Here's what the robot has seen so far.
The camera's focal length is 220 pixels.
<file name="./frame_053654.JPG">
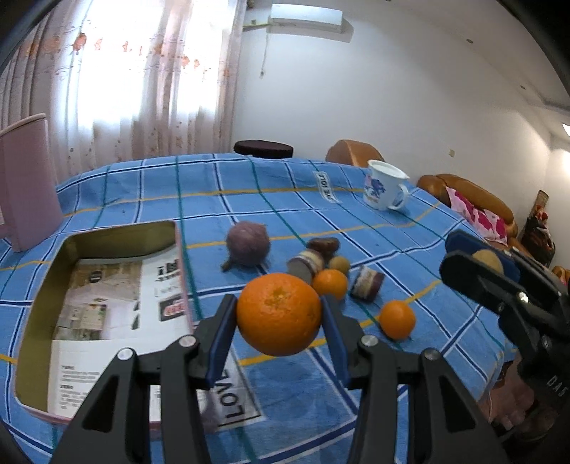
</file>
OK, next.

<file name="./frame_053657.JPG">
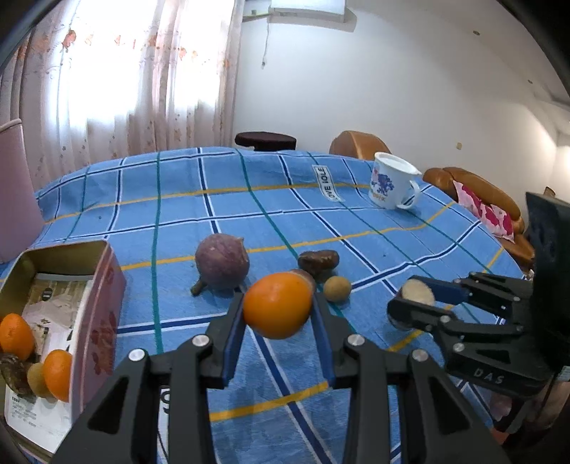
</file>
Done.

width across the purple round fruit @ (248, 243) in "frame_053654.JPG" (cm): 4.7
